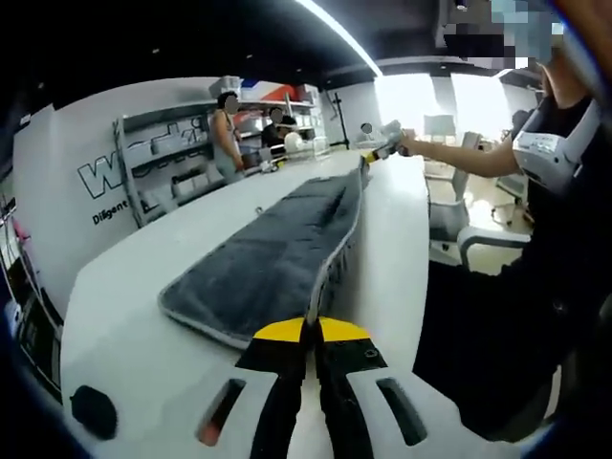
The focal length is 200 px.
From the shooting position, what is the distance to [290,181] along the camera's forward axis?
88.2 cm

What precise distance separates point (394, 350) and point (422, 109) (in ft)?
20.07

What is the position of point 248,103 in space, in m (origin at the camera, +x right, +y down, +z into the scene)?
(-1.020, -2.099, 2.797)

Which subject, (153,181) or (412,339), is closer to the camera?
(412,339)

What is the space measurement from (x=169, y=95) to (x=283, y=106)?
7.544 ft

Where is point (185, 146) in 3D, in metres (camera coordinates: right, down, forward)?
(-1.526, -1.030, 2.021)

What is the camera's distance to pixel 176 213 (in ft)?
2.88

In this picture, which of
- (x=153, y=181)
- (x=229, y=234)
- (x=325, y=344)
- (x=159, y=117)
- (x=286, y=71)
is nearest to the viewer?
(x=325, y=344)

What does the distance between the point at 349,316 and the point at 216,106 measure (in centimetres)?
328.7

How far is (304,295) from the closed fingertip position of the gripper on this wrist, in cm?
8.1

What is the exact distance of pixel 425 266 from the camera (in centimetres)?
21.7

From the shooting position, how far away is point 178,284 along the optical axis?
26.6 centimetres

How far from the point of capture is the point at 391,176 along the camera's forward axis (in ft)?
2.15

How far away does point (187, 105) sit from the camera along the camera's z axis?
1870 mm

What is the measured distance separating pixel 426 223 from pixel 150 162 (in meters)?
2.98

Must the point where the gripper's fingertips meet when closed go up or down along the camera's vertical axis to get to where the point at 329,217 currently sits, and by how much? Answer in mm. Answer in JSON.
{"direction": "up", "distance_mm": 75}

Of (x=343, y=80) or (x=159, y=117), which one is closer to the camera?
(x=159, y=117)

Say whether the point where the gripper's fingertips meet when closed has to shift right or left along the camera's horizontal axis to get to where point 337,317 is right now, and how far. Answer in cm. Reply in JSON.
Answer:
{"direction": "right", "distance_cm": 2.9}

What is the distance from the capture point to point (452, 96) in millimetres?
3483

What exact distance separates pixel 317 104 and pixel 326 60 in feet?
4.76

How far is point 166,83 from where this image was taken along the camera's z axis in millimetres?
1847

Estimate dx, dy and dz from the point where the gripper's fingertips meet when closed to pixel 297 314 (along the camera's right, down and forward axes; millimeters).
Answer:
(-8, 28, 55)

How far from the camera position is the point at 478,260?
1.18m

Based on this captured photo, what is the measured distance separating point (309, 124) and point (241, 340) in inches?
192.87

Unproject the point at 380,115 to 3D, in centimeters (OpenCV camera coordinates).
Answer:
(207.5, -338.3, 504.3)

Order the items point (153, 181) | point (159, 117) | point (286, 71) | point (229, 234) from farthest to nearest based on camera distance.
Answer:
point (286, 71), point (153, 181), point (159, 117), point (229, 234)

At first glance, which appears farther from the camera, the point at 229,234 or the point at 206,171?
the point at 206,171
